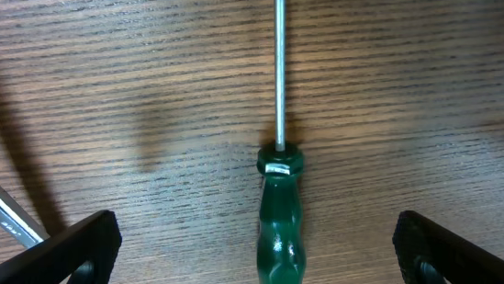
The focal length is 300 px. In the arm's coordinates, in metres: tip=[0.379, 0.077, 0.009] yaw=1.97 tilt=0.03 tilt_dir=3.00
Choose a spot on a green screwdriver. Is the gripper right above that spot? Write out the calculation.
Green screwdriver: at (280, 163)
Where the gripper would land: (256, 203)
Offset right in the picture ~ 0.006 m
Offset up in the picture ~ 0.018 m
Picture right, in the arm's axes = (cos(yaw), sin(yaw)) = (cos(1.97), sin(1.97)) = (-0.389, 0.921)
Picture up, in the arm's axes = (-sin(yaw), cos(yaw)) = (-0.921, -0.389)
Move = offset right * picture right + offset up * picture up = 0.006 * (-0.389, 0.921) + 0.018 * (-0.921, -0.389) = (-0.019, -0.001) m
Goal = tip + move = (0.379, 0.077) + (-0.019, -0.001) = (0.360, 0.076) m
Distance to move = sqrt((-0.019)**2 + (-0.001)**2) = 0.019 m
Lined up (within 0.02 m)? 0.019 < 0.02, so yes
